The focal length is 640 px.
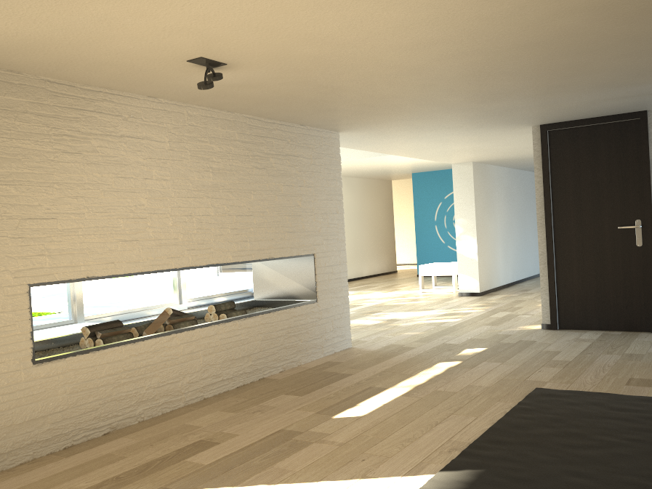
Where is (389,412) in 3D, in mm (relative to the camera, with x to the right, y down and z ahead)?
(368, 965, 3703)

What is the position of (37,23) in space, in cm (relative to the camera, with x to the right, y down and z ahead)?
(-115, -88, 258)

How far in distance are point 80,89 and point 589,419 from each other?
3.24 m

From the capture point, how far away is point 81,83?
3559mm

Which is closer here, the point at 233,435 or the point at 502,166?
the point at 233,435

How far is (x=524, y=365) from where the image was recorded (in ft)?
15.3

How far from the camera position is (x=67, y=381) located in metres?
3.44

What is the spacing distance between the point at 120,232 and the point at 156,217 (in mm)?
293

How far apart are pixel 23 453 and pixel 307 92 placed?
8.52 feet

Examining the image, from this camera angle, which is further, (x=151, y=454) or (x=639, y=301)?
(x=639, y=301)

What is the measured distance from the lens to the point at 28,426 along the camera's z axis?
3247 mm

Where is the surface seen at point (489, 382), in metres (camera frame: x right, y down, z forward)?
(1.08, 0.91, 4.25)

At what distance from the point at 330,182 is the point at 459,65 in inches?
86.5

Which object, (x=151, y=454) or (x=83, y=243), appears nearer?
(x=151, y=454)

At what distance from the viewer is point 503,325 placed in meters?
6.54

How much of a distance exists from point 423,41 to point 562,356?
2.90m

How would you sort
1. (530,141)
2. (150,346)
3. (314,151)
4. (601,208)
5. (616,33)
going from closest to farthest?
(616,33) < (150,346) < (314,151) < (601,208) < (530,141)

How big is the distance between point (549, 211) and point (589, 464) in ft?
12.2

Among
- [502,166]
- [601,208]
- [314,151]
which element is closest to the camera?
[314,151]

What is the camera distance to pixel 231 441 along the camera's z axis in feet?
11.0

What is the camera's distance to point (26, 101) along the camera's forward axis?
331 centimetres

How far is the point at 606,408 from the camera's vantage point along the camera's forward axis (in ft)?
11.4

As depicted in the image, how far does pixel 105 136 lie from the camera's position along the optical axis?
3686mm
